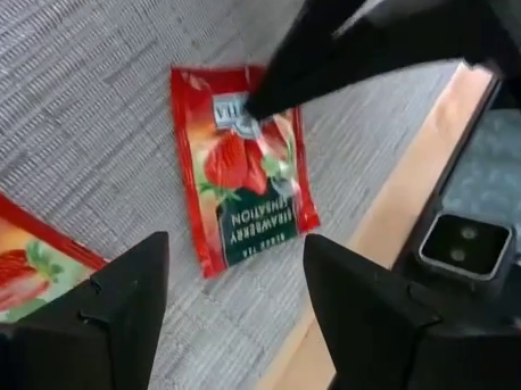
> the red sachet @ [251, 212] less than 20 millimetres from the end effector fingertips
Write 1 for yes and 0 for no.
0
